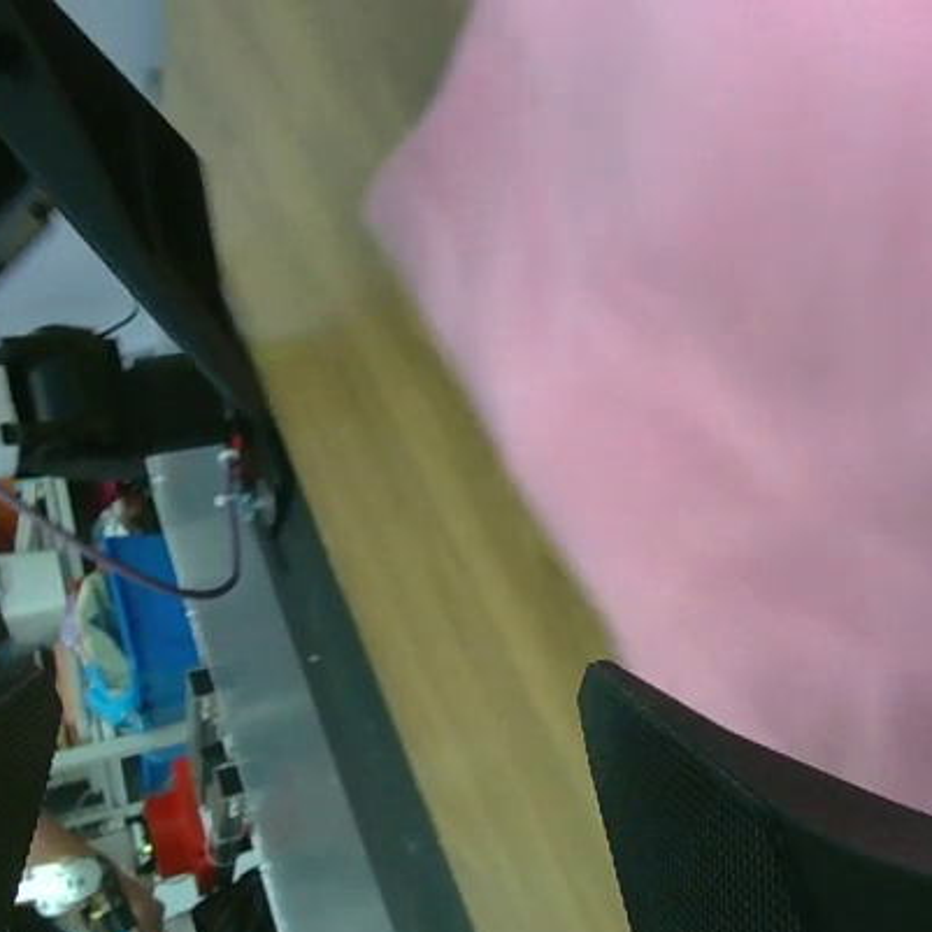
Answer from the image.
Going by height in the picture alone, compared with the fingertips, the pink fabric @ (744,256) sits higher.
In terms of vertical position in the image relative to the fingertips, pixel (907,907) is further down.
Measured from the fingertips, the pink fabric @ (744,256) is 0.11m away.
